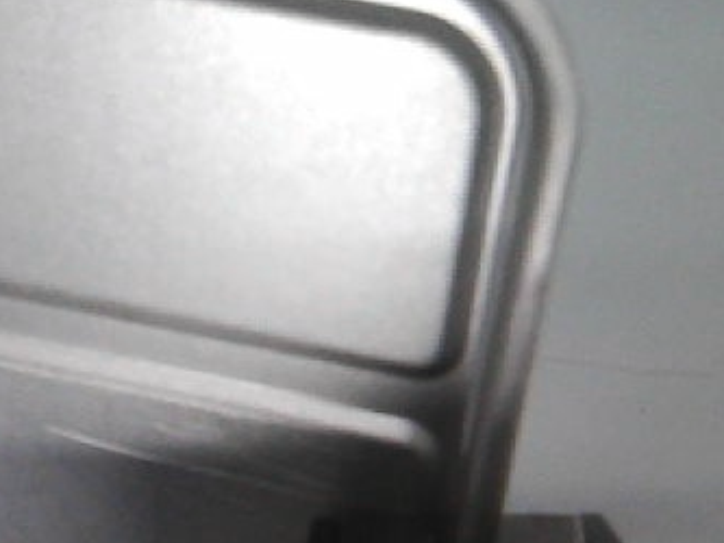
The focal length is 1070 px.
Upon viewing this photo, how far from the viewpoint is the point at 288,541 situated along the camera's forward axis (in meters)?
0.126

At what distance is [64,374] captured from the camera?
12.4 cm

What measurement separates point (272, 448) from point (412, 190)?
34 millimetres

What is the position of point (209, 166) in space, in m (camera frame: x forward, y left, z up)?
(0.116, 0.016, 0.011)

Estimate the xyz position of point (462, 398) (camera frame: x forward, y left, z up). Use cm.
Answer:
(11.6, -1.1, -1.4)

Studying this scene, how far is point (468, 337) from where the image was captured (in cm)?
11.5

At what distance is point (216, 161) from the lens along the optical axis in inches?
4.58

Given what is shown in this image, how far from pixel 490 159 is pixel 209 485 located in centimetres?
5.0

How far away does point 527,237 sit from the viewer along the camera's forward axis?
10.8 cm

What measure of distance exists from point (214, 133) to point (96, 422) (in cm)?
3.6

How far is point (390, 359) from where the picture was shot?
117mm

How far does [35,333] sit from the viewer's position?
0.408 ft

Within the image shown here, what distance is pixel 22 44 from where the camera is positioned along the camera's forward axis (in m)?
0.128

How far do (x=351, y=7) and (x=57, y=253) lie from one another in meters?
0.043

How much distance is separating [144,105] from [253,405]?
0.035 m

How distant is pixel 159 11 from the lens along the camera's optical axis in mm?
114

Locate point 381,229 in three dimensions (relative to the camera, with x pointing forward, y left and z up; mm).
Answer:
(114, -2, 5)
